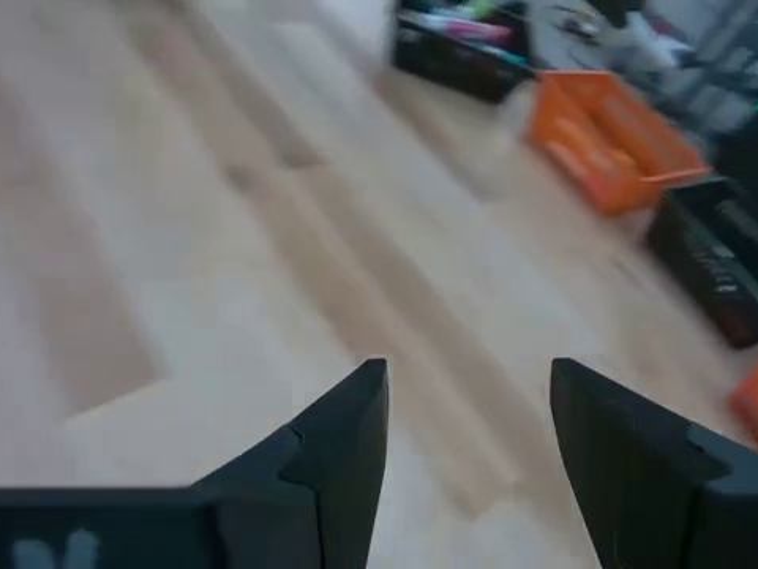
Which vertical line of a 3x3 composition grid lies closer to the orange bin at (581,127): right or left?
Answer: Right
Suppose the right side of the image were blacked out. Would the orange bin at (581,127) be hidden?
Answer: Yes
